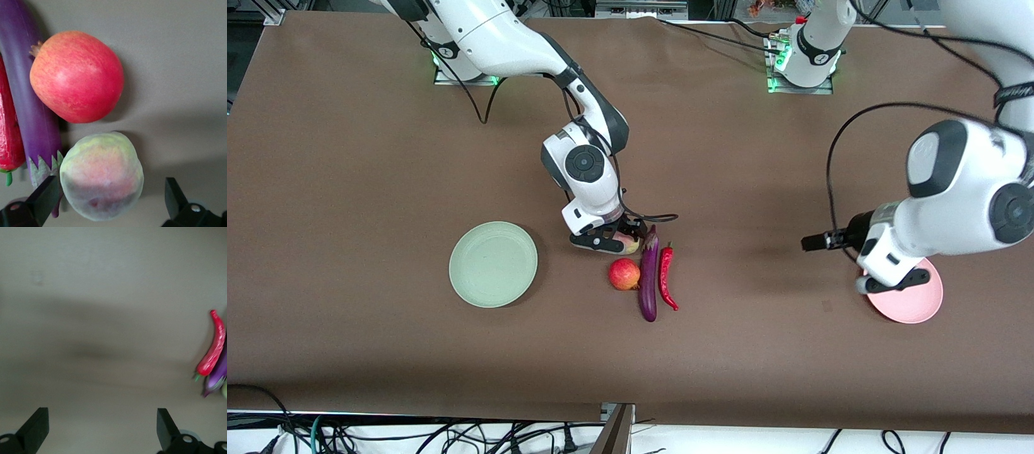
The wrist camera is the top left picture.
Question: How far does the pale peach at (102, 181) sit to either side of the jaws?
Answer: 0.7cm left

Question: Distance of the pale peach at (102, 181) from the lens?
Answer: 14.1cm

